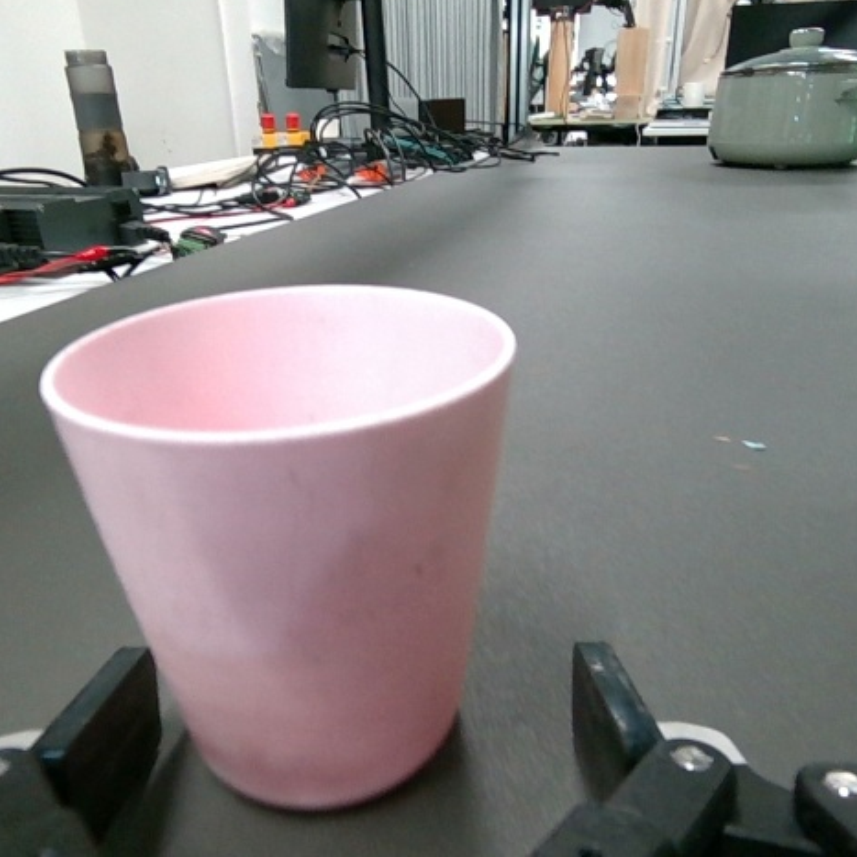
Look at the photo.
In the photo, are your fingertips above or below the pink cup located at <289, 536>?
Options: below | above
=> below
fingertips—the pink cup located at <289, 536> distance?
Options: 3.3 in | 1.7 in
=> 3.3 in
